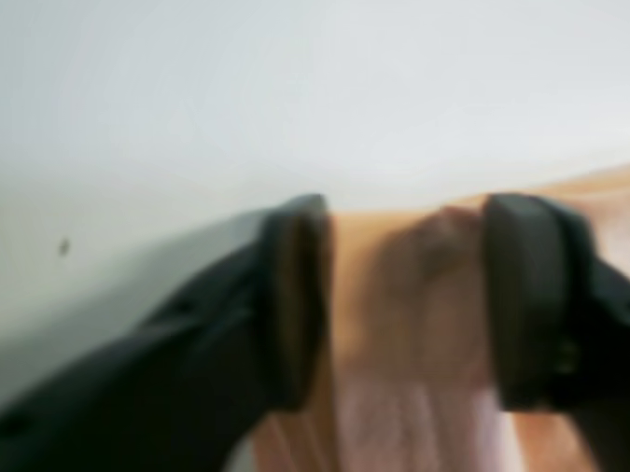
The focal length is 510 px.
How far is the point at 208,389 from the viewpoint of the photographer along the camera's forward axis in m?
0.080

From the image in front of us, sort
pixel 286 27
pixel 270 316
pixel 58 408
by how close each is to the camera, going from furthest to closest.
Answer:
pixel 286 27 → pixel 270 316 → pixel 58 408

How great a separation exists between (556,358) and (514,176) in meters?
0.048

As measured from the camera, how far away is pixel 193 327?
80 mm

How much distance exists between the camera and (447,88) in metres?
0.113

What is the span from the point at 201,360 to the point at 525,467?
7.5cm

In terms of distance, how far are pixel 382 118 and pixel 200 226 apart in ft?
0.155

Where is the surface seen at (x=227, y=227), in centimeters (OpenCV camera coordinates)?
(-1.9, -0.2, 12.0)

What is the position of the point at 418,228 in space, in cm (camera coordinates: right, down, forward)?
(2.1, -0.2, 10.2)

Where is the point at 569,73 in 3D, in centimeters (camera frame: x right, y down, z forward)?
(5.9, -3.8, 11.0)

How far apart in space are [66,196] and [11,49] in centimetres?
3.3

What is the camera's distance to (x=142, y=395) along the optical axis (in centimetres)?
7.0

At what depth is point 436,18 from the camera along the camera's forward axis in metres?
0.114

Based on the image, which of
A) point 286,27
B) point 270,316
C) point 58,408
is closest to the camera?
point 58,408

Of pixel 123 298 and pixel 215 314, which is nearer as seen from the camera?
pixel 215 314

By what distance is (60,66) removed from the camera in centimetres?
12.5

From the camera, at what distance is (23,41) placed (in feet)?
0.413

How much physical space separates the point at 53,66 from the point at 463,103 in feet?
0.295

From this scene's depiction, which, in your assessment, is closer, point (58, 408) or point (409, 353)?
point (58, 408)

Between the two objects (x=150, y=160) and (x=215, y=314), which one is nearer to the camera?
(x=215, y=314)

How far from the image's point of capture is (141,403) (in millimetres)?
69

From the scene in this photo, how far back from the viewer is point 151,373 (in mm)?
72
